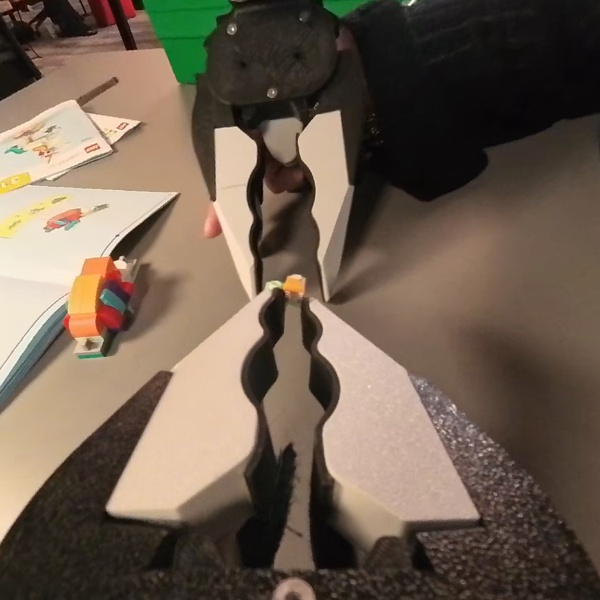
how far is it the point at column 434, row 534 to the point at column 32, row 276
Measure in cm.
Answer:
31.1 centimeters.
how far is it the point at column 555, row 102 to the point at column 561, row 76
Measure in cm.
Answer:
2.0 centimeters.
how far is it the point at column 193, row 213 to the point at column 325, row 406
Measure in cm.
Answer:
25.3 centimeters.
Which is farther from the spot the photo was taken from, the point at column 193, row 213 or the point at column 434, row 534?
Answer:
The point at column 193, row 213.
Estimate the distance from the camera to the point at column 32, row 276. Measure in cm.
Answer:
27.5 centimeters.
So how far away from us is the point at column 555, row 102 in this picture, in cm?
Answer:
31.2 centimeters.
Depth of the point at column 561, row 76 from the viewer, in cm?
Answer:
29.6 centimeters.
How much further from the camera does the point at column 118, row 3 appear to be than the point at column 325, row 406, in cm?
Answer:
296.3 centimeters.
